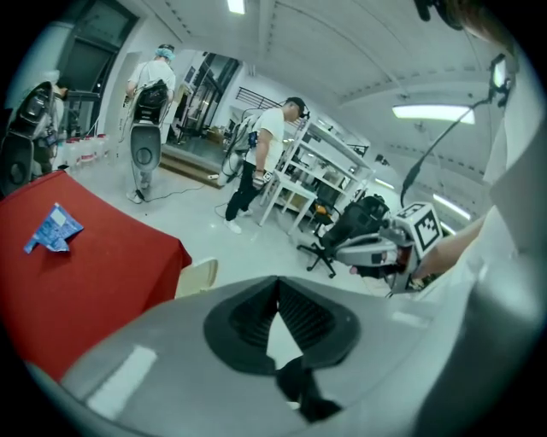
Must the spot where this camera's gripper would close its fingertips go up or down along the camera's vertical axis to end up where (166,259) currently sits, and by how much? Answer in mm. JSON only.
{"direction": "down", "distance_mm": 34}

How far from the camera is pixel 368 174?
9.517 ft

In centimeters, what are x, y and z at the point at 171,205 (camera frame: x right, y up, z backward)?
(-128.2, 9.5, -132.1)

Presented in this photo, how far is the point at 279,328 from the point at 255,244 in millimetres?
928

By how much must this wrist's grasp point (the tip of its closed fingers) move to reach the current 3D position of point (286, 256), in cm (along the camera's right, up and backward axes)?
(13.0, -51.2, -150.1)

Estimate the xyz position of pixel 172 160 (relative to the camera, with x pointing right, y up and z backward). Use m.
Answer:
(-2.076, 1.063, -2.054)

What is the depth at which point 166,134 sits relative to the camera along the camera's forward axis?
2060 millimetres

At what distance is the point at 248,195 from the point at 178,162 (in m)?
1.958

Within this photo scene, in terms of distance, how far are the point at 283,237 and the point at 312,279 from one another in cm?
74.7

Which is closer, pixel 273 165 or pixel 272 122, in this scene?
pixel 272 122

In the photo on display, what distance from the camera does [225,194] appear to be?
7.272ft

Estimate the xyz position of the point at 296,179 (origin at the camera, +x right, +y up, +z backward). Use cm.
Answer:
(30.2, 50.4, -188.7)

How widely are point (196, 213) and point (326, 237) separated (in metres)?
1.601

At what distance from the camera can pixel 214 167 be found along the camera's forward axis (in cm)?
248.9

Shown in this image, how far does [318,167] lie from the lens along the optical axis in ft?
8.837

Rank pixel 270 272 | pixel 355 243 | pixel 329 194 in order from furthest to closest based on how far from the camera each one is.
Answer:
pixel 329 194
pixel 270 272
pixel 355 243

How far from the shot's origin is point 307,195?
1759mm

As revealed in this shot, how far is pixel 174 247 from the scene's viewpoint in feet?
0.720

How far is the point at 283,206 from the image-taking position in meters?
2.982

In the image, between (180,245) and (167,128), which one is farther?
(167,128)

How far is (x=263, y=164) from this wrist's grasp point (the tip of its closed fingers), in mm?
1090

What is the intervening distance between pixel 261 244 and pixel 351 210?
1.107 meters

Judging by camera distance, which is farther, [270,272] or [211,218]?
[211,218]

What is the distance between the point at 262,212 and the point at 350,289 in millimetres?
1895

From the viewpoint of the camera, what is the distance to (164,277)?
178 millimetres

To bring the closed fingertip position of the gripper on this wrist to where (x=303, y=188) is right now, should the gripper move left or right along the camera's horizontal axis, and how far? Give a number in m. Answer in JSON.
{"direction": "right", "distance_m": 0.400}

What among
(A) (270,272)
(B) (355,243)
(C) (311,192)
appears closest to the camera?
(B) (355,243)
